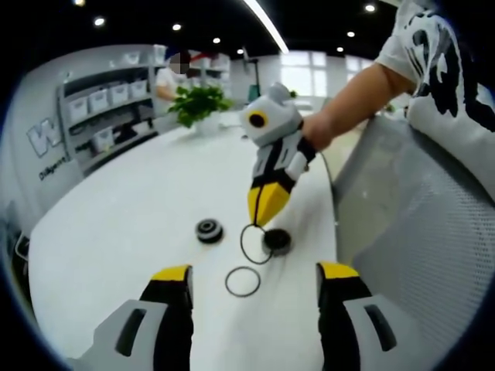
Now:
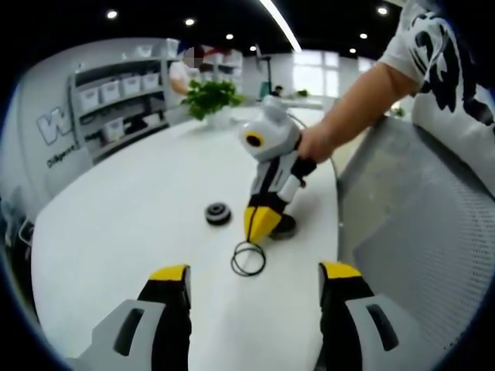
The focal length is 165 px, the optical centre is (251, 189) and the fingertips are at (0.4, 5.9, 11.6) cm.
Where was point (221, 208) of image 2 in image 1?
[212, 225]
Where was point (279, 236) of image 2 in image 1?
[275, 253]
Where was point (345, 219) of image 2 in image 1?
[341, 225]
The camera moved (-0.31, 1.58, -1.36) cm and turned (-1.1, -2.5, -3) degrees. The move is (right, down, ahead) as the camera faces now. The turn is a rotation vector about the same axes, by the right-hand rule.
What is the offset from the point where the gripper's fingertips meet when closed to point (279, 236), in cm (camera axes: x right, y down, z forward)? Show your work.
Same point in image 1: (275, 253)
Lens distortion: too large to triangulate
Depth ≈ 22.0 cm
Right of the camera ≈ 3.9 cm
Down from the camera ≈ 6.6 cm
Offset = (right, down, depth) - fingertips = (3.9, 6.6, 22.0) - (0.4, 5.9, 11.6) = (3.5, 0.7, 10.4) cm
If I closed now, would that point be between the fingertips? no
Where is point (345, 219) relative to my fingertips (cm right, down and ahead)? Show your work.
Same point in image 1: (341, 225)
Lens distortion: too large to triangulate
Depth ≈ 28.1 cm
Right of the camera ≈ 18.4 cm
Down from the camera ≈ 5.9 cm
Offset = (right, down, depth) - fingertips = (18.4, 5.9, 28.1) - (0.4, 5.9, 11.6) = (18.0, 0.0, 16.5) cm
If I closed now, would that point be between the fingertips? no
